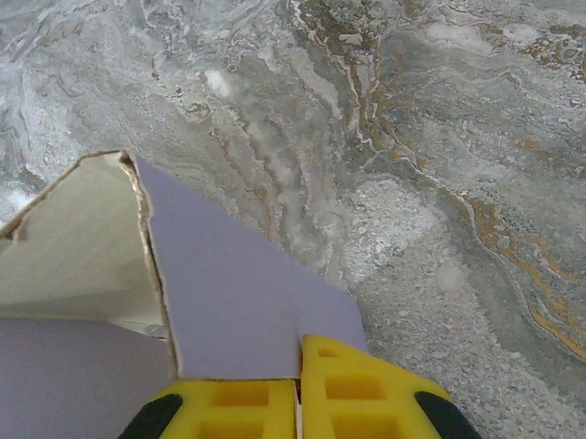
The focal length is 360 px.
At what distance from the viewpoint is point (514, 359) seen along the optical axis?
0.147 m

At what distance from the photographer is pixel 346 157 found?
0.202 m

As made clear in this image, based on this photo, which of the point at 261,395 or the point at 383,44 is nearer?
the point at 261,395

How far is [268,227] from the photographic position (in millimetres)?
206

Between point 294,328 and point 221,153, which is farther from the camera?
point 221,153

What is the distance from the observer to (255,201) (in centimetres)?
21.5

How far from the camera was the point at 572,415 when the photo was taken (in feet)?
0.444

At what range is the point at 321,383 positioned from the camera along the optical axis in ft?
0.222

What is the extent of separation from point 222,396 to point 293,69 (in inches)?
8.43

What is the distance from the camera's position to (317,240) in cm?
19.3

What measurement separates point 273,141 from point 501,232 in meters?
0.135

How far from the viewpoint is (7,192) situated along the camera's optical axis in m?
0.306

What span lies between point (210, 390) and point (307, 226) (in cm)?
13.6

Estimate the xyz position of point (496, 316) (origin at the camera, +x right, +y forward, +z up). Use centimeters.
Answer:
(8.8, 15.4, -4.2)

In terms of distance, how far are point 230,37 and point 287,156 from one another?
0.390 feet

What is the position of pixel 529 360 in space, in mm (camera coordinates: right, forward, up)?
(96, 145, -58)

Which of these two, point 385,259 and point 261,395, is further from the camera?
point 385,259

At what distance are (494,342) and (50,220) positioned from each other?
0.165m

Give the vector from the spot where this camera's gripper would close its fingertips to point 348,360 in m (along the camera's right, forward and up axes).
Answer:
(0.011, -0.017, 0.005)

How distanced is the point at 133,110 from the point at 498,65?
25.3 cm

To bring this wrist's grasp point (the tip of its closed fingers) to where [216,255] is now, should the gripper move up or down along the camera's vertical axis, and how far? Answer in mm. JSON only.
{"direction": "up", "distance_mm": 29}

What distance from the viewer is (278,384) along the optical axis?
0.068 m

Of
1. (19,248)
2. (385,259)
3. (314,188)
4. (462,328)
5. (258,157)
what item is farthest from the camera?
(258,157)

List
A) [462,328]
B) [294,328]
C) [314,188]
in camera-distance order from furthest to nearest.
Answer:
[314,188] → [462,328] → [294,328]

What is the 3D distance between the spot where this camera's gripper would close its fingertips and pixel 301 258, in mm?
101

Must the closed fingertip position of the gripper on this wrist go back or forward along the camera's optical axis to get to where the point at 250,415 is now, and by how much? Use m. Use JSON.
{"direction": "back", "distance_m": 0.035}

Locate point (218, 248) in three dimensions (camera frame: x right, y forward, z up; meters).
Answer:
(-0.015, 0.069, -0.005)
